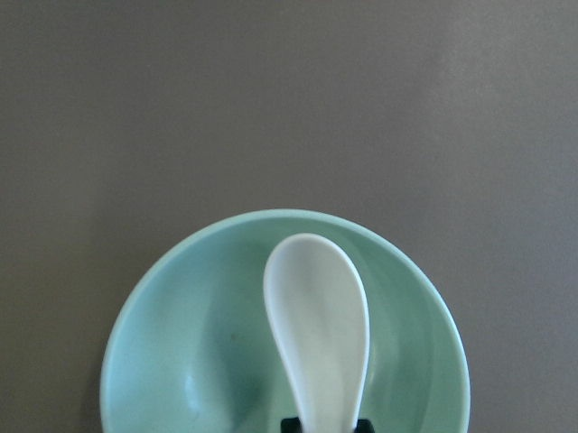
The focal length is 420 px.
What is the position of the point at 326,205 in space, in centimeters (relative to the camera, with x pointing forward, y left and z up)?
(20.8, -1.8, 0.5)

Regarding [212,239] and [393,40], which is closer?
[212,239]

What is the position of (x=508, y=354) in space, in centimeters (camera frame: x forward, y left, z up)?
(20.2, -10.6, -6.7)

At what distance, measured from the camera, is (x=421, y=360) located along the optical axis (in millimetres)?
177

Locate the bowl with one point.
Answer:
(181, 360)

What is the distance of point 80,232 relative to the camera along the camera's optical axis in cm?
20.8

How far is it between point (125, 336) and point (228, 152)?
3.91 inches

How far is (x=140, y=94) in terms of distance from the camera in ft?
0.70

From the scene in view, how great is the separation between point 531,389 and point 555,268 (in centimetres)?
6.0

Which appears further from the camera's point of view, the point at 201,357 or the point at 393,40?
the point at 393,40

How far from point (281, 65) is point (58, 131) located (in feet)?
0.39

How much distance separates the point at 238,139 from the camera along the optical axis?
211mm

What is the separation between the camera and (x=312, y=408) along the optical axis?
0.474 feet

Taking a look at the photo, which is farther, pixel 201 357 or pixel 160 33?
pixel 160 33

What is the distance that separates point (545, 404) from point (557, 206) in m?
0.10

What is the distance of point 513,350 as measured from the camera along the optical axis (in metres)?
0.20

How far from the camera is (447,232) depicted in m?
0.21

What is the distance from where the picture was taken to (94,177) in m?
0.21
